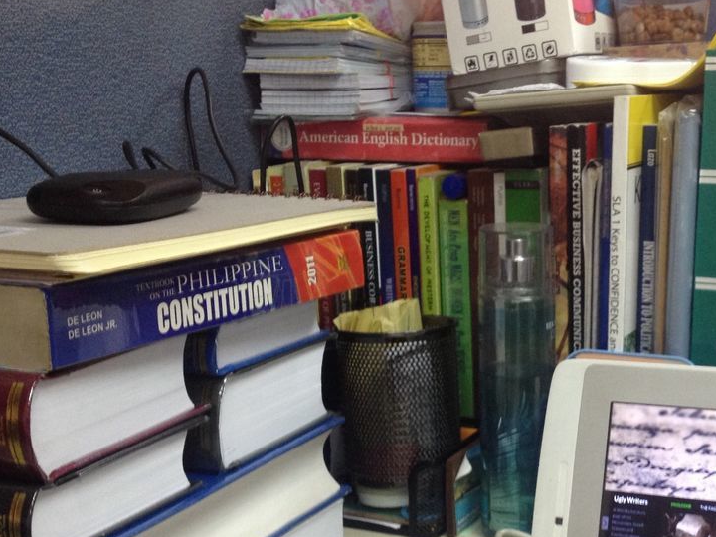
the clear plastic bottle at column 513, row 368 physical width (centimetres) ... 5.2
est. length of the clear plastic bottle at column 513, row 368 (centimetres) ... 22.2
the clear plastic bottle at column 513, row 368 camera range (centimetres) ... 106.5
